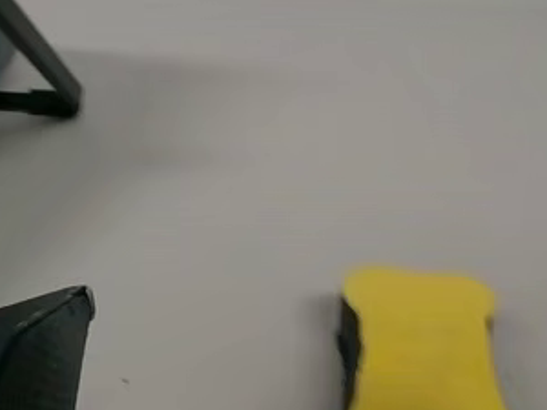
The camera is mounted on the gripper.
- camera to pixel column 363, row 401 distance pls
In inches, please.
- Pixel column 363, row 401 sits about 6.3 inches away.
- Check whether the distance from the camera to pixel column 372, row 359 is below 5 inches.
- No
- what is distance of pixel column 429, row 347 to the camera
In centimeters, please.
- I'd say 17.5 centimeters.
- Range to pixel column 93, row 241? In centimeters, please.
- 22.8 centimeters or so.
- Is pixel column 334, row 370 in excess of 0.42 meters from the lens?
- No
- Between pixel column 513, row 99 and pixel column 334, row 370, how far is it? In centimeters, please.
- Best guess: 20.6 centimeters.
